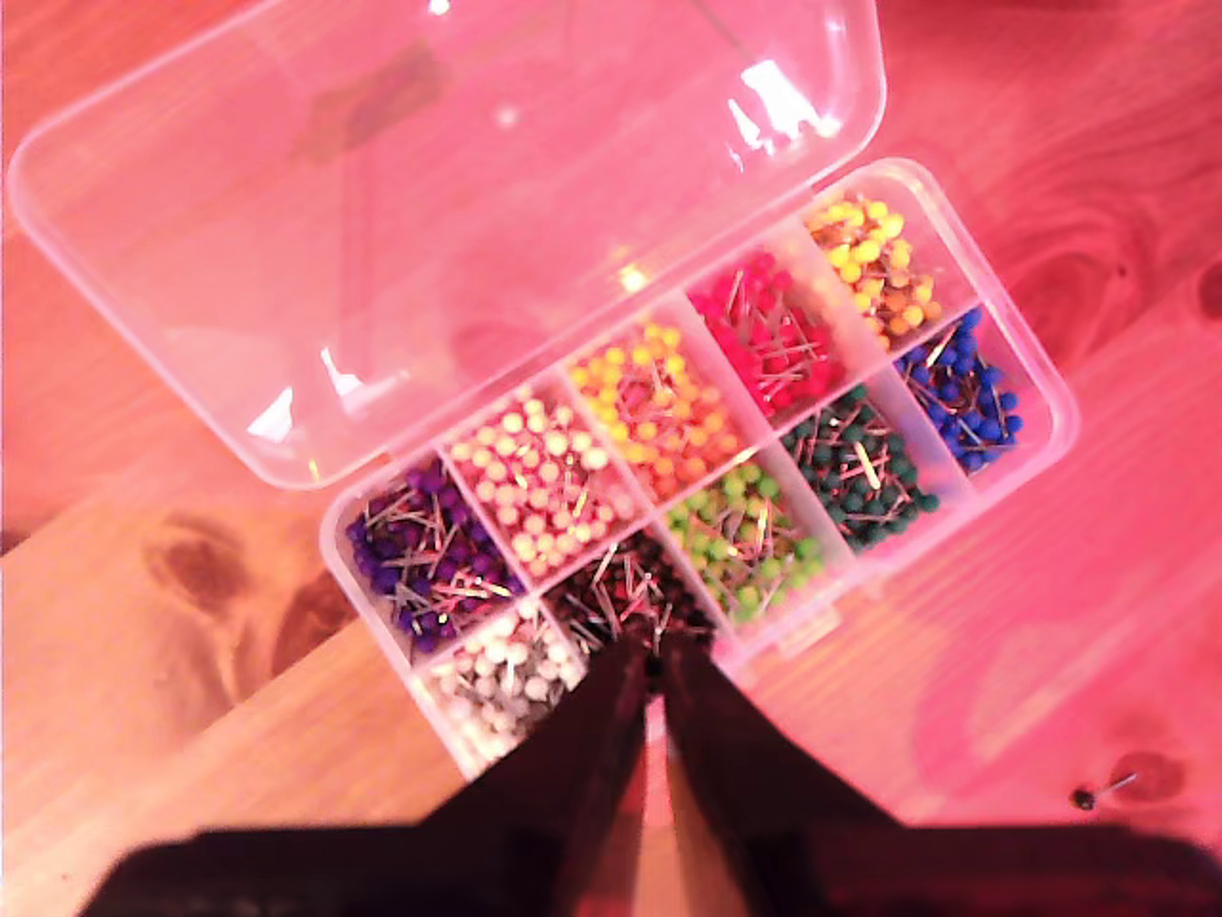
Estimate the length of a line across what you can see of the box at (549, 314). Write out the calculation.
True size ≈ 13.1 cm
Endpoints: (256, 473), (866, 144)
Size in the image = √((866 - 256)² + (473 - 144)²) = 693 px
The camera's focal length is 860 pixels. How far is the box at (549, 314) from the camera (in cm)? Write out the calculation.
Distance = focal length × true size / size in the image = 860 × 13.1 / 693 = 16.3 cm
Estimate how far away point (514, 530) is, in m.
0.157
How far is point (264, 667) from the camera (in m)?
0.159
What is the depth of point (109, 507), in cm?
15.7
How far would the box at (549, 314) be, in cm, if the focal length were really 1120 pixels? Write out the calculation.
Distance = focal length × true size / size in the image = 1120 × 13.1 / 693 = 21.2 cm
